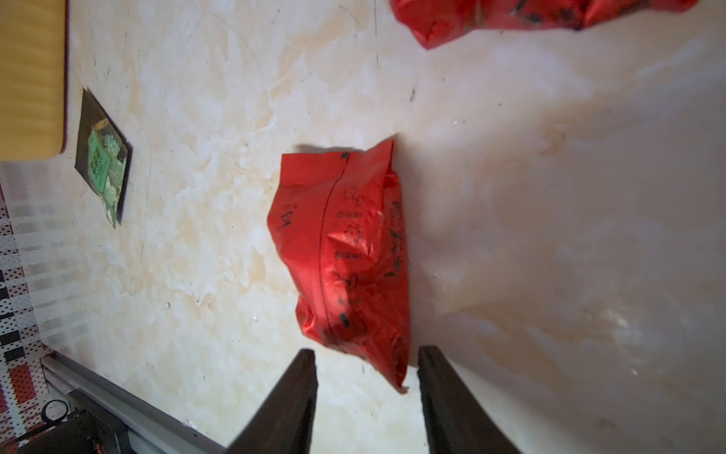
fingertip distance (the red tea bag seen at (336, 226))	52 mm
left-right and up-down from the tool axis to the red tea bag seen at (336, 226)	left: 10 mm, up: 50 mm
